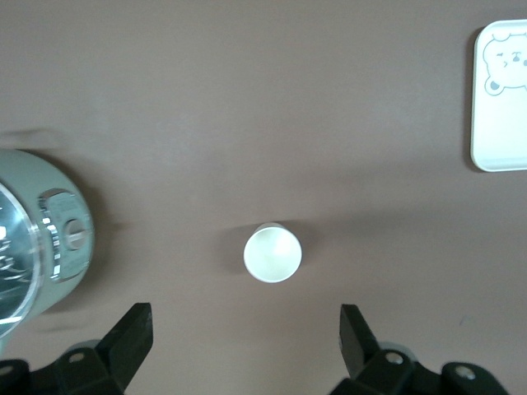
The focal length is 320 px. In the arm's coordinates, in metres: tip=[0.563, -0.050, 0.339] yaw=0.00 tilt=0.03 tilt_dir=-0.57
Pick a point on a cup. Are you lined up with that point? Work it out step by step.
Cup: at (277, 265)
Going straight down, the gripper lands at: (254, 217)
Gap right in the image ≈ 0.031 m
Gap up in the image ≈ -0.059 m
Image right, in the arm's axes = (cos(yaw), sin(yaw)) = (cos(0.00), sin(0.00)) = (1.000, 0.000)
Image up, in the arm's axes = (-sin(yaw), cos(yaw)) = (0.000, 1.000)
Move = gap right · image right + gap up · image up = 0.031 · (1.000, 0.000) + (-0.059) · (0.000, 1.000) = (0.031, -0.059) m
Target = tip + move = (0.563, -0.050) + (0.031, -0.059) = (0.594, -0.109) m
Length of the move = √(0.031² + (-0.059)²) = 0.067 m
Lined up (within 0.02 m)? 0.067 ≥ 0.02, so no
